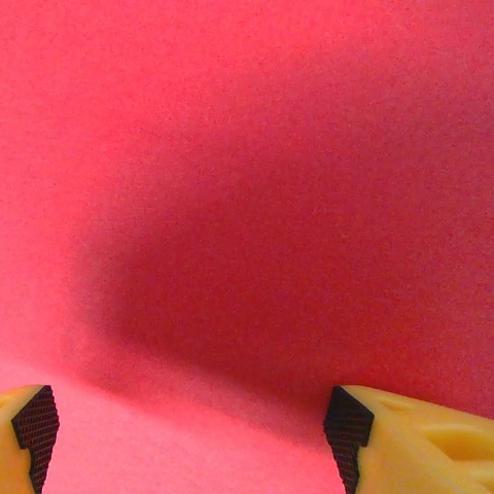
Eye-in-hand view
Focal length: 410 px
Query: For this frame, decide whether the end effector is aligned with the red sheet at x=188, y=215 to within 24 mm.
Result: No
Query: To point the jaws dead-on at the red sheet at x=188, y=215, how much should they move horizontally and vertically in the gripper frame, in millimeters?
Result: 1 mm left, then 40 mm up
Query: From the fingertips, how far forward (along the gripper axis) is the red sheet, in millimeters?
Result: 18 mm
